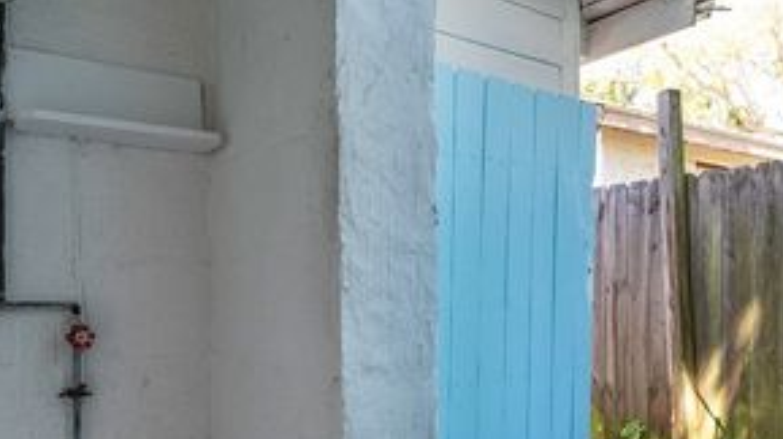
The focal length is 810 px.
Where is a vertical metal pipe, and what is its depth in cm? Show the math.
Position in the image: (1, 155)
Edges: (1, 4), (1, 302)
Size in pixels = 302 − 4 = 298 px
Actual size ≈ 61.5 cm
Distance from the camera = focal length × actual size / size in pixels = 810 × 61.5 / 298 = 167.2 cm
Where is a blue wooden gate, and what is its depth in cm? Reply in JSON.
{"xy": [513, 361], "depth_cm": 257.7}
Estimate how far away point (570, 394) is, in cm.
277.4
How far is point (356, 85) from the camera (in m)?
1.474
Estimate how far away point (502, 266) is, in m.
2.529
